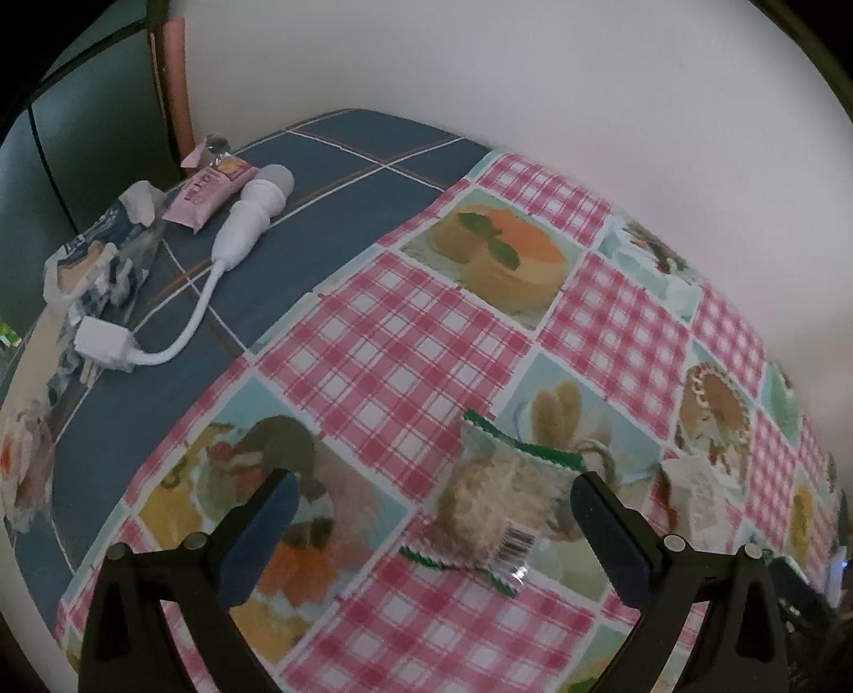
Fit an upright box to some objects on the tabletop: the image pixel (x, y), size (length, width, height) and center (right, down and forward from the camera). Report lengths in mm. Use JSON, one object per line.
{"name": "clear plastic snack packet", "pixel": [490, 512], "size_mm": [78, 66, 23], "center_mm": [35, 76, 140]}

